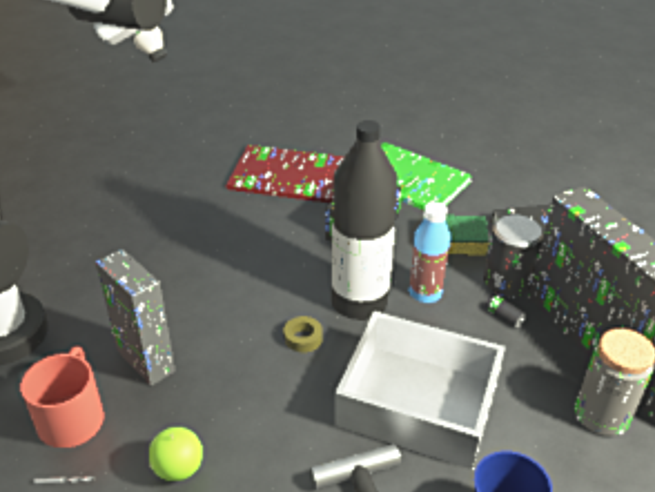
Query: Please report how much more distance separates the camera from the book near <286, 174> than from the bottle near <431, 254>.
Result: 309 mm.
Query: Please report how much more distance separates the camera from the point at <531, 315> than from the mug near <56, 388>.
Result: 155 mm.
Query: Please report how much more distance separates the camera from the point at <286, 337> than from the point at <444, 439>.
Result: 164 mm.
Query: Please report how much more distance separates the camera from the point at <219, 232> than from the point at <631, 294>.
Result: 326 mm.
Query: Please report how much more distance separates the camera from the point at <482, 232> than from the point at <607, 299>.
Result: 238 mm.
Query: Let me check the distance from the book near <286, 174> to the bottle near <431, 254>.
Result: 412 mm.
